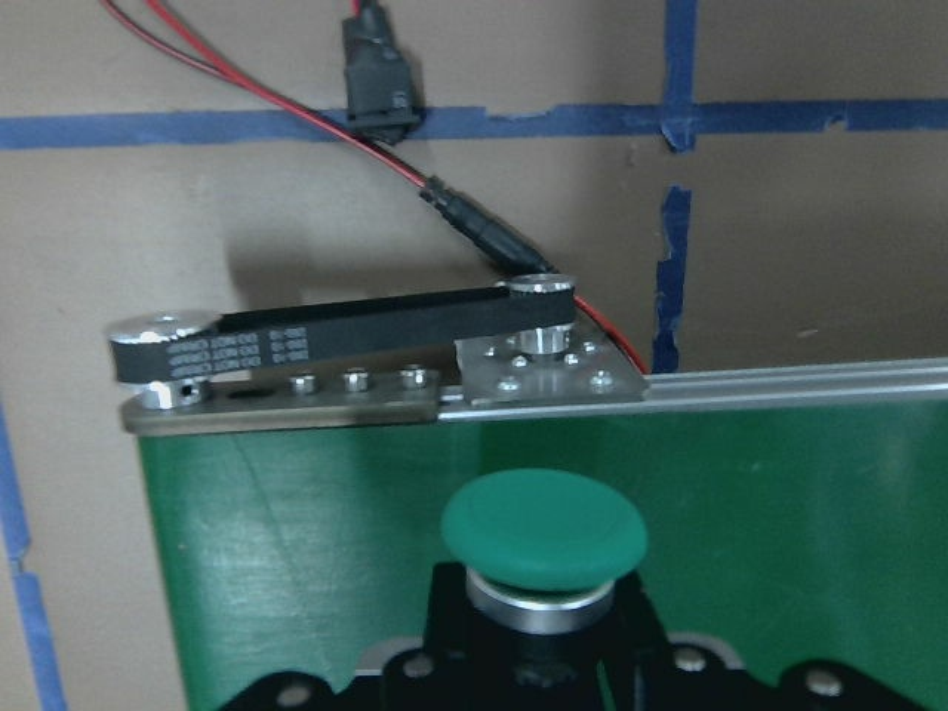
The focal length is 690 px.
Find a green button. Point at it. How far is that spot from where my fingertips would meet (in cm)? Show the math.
Where the fingertips would meet: at (531, 604), depth ≈ 16.0 cm
Green button: at (535, 529), depth ≈ 13.6 cm
Ahead = object depth - fingertip depth = 13.6 - 16.0 = -2.4 cm
Right of the fingertips ≈ -0.1 cm
Down from the fingertips ≈ -2.4 cm
Total distance = sqrt(ahead^2 + right^2 + down^2) = sqrt((-2.4)^2 + (-0.1)^2 + (-2.4)^2) = 3.4 cm
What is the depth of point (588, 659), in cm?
12.2
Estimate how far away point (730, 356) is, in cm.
24.8
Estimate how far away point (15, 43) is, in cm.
21.2
